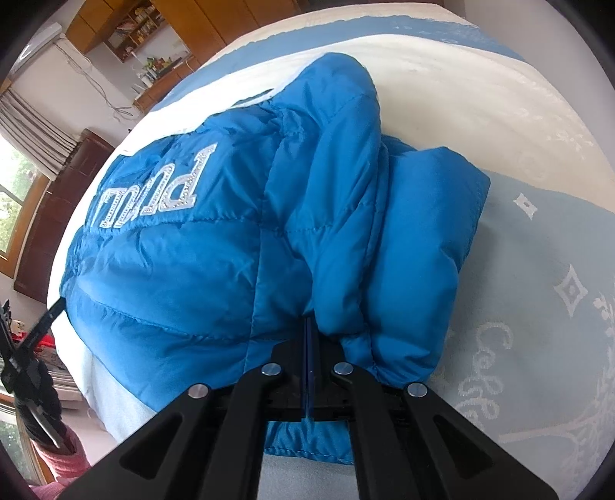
Q1. need distance the jacket at x=200, y=269 to point x=415, y=91
Tell me briefly.
A1. The distance from the jacket at x=200, y=269 to point x=415, y=91 is 25.5 cm.

Q2. Determine whether the jacket at x=200, y=269 is positioned at a distance of less than 7 cm from the camera.
A2. Nope.

Q3. Do you think point x=223, y=89 or point x=301, y=463 is closer to the camera? Tell me briefly.
A3. Between point x=301, y=463 and point x=223, y=89, the nearer to the camera turns out to be point x=301, y=463.

Q4. Determine whether point x=420, y=303 is positioned at a distance of less than 10 cm from the camera.
A4. Yep.

Q5. Can you tell if point x=149, y=98 is closer to the camera than point x=369, y=257?
A5. Nope.

Q6. Could you work out the distance between point x=420, y=303 and point x=149, y=98? Tell me briefly.
A6. The straight-line distance between point x=420, y=303 and point x=149, y=98 is 334.7 cm.

Q7. is point x=415, y=91 further away than 9 cm from cam
A7. Yep.

